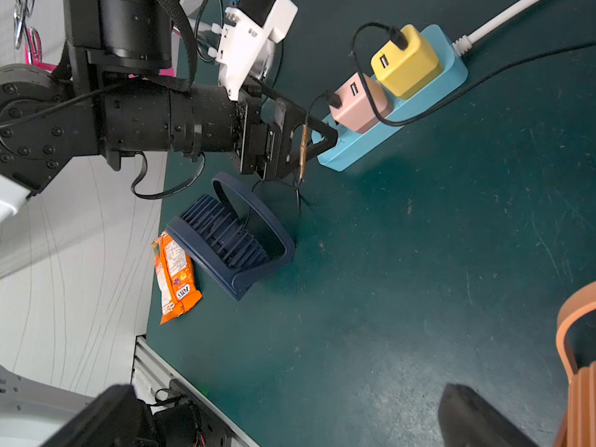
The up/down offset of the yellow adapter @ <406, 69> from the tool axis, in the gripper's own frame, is 3.0 inches up.
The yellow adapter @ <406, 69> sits 10.3 inches from the gripper's fingertips.
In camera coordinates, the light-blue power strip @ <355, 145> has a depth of 13.2 inches.
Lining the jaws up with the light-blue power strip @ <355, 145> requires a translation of 3.2 inches right and 0.3 inches up.
